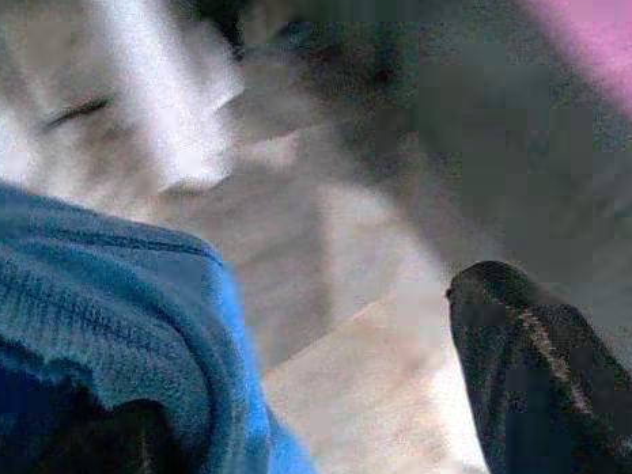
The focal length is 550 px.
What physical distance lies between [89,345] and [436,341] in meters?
0.798

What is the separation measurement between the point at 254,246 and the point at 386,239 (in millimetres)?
223

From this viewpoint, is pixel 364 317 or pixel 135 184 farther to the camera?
pixel 135 184

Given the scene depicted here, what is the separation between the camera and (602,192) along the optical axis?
58.5 centimetres

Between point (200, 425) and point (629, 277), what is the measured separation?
62.1cm

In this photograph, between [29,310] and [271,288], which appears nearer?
[29,310]

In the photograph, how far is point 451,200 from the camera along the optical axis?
972 millimetres

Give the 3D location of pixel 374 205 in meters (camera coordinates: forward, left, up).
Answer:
(0.976, -0.101, 0.054)

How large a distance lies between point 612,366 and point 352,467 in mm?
727

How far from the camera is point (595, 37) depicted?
56.3cm

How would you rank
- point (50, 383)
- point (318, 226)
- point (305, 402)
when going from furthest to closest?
1. point (318, 226)
2. point (305, 402)
3. point (50, 383)

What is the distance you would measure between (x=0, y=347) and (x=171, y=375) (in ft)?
0.075

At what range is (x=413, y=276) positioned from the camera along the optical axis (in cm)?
89.1

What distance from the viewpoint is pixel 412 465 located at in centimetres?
73.1

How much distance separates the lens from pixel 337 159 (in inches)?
41.38

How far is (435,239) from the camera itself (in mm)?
929

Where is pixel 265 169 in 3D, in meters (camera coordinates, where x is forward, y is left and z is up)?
(1.052, 0.097, 0.128)

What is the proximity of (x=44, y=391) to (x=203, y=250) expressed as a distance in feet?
0.211

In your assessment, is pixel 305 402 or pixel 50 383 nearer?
pixel 50 383

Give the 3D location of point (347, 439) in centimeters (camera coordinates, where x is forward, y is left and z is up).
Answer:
(75.4, -4.3, -28.0)

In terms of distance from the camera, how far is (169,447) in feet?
0.241

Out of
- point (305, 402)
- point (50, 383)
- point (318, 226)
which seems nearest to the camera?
point (50, 383)

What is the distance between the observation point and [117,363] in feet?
0.238
